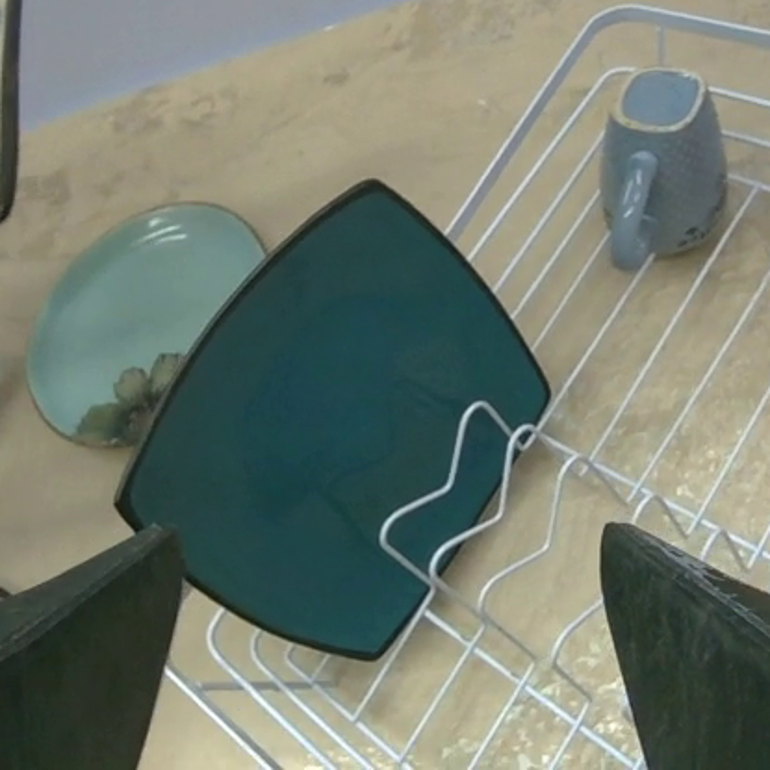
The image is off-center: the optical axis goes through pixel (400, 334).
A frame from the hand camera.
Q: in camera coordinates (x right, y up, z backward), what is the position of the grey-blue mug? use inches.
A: (5.0, 3.4, -15.5)
